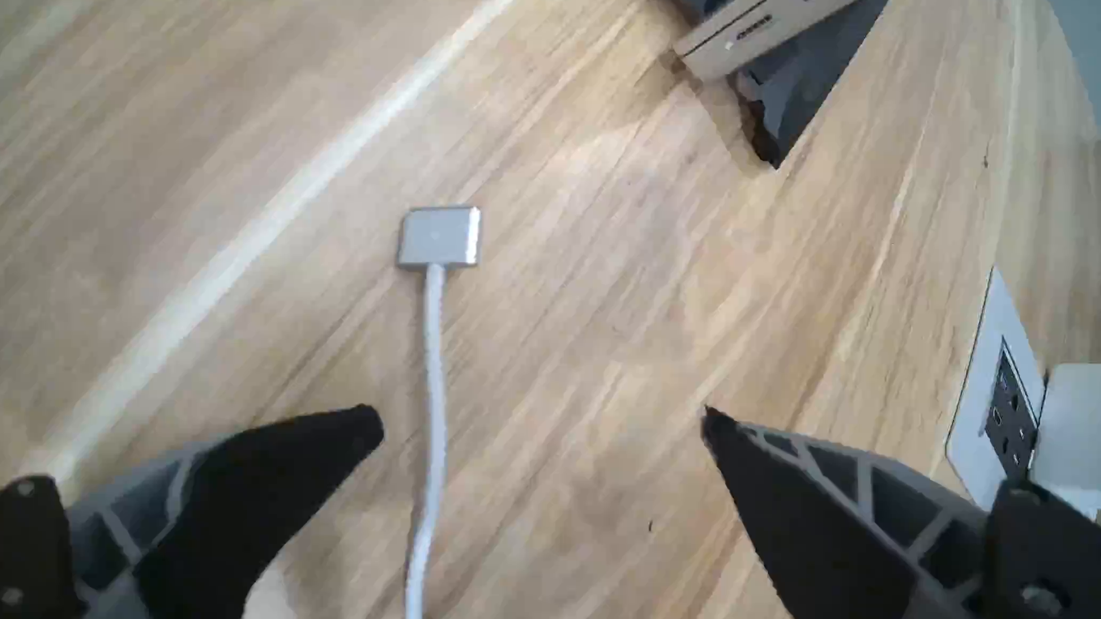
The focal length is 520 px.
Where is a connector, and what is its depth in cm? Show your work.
Location: (435, 234)
Endpoints: (438, 207), (438, 264)
Apparent size = 264 - 207 = 57 px
Physical size ≈ 1.3 cm
Depth = focal length · physical size / apparent size = 520 · 1.3 / 57 = 11.9 cm
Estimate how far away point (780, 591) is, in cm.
7.9
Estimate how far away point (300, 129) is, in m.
0.110
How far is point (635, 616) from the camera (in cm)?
13.8
